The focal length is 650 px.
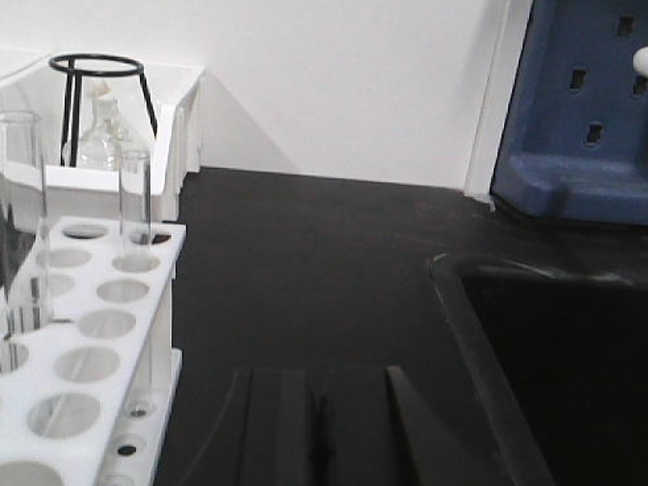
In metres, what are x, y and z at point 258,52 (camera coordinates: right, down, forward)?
(-0.072, -0.207, 0.710)

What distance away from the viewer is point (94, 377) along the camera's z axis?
0.247 meters

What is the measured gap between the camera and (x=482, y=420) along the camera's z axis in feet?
1.309

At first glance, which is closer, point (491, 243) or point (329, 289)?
point (329, 289)

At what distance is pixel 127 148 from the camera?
626 mm

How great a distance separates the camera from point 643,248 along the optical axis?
66.2 cm

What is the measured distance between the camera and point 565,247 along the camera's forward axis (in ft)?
2.129

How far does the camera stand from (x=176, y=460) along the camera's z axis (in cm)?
34.2

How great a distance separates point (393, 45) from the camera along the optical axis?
2.335ft

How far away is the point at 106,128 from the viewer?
0.610 meters

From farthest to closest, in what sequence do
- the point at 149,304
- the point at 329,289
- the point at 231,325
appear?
the point at 329,289 > the point at 231,325 > the point at 149,304

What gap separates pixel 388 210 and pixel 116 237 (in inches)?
15.21

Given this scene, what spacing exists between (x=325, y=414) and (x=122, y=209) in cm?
24.8

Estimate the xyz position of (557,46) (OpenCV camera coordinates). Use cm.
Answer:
(24.4, -20.5, 69.1)

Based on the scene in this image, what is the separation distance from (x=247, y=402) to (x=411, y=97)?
67.1 cm

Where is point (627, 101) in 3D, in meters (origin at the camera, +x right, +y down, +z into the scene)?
(0.329, -0.154, 0.720)

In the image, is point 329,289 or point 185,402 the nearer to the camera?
point 185,402

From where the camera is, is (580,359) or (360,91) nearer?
(580,359)

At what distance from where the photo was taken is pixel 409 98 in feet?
2.418

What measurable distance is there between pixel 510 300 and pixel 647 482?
0.894 ft

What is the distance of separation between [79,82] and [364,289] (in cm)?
30.2

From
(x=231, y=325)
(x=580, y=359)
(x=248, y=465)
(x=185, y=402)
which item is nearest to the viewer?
(x=248, y=465)

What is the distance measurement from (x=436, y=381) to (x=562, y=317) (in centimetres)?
22.9
